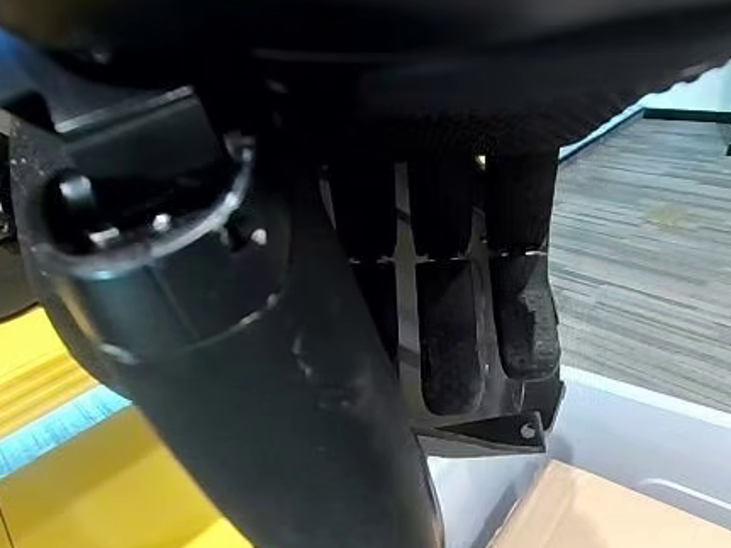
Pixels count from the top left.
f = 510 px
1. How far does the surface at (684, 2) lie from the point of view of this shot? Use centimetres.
It's 4.9 cm away.
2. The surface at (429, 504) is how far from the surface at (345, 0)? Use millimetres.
Roughly 71 mm in a straight line.
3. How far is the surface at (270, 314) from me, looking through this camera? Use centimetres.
Looks like 5.7 cm.
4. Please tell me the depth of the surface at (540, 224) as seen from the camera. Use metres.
Somewhere near 0.098 m.
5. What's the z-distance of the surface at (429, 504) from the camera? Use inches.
Close to 3.2 in.
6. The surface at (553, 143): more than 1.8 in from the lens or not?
Yes.
